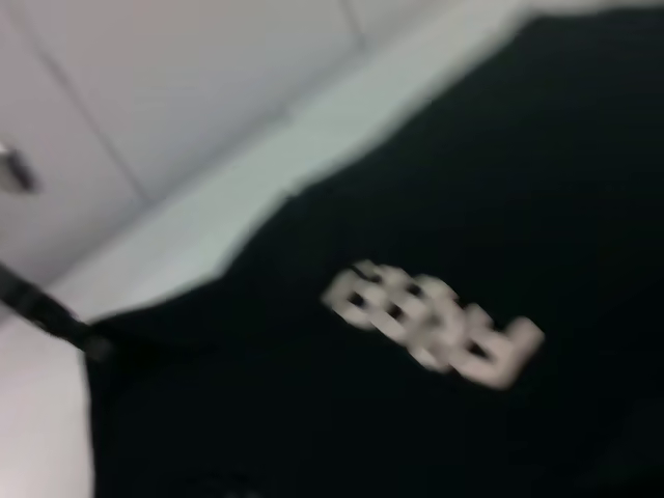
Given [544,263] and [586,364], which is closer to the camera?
[586,364]

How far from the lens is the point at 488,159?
49.3 cm

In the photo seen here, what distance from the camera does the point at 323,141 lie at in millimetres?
672

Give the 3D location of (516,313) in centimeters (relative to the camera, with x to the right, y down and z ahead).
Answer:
(10.1, 3.6, 36.0)

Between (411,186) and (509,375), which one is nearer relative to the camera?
(509,375)

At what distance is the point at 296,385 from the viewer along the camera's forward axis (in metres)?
0.40

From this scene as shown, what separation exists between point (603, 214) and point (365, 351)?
168 mm

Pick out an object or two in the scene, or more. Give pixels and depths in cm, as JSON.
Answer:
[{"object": "shirt", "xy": [437, 175], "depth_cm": 50.9}]

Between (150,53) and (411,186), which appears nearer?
(411,186)

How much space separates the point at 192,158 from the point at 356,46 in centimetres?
27.2

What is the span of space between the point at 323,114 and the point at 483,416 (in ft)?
1.59

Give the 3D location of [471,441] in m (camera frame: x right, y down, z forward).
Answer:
(0.066, 0.094, 0.312)

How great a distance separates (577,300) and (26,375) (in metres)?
0.49

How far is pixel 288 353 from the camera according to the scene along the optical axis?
429mm

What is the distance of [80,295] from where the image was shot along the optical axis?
66.5 cm

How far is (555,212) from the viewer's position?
40.9 cm

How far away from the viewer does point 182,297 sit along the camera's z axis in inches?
21.39

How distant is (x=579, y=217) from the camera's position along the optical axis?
15.55 inches
